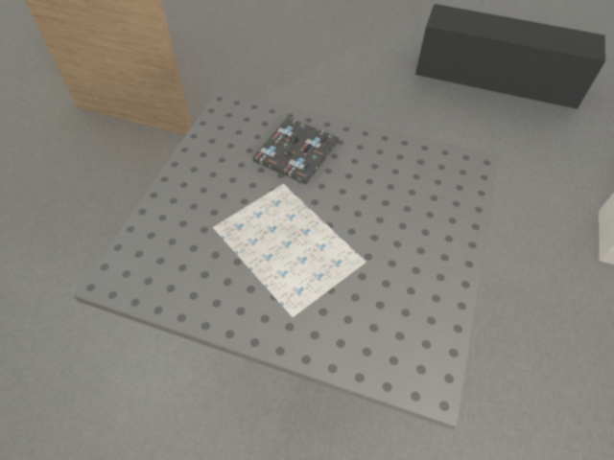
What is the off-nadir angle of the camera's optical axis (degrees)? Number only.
35
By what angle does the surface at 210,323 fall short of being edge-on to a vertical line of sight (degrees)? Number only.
90
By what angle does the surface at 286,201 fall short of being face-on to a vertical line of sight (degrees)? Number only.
0
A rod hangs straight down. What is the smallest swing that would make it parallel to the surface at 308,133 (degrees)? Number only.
90
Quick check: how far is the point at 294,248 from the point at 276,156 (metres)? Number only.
0.27
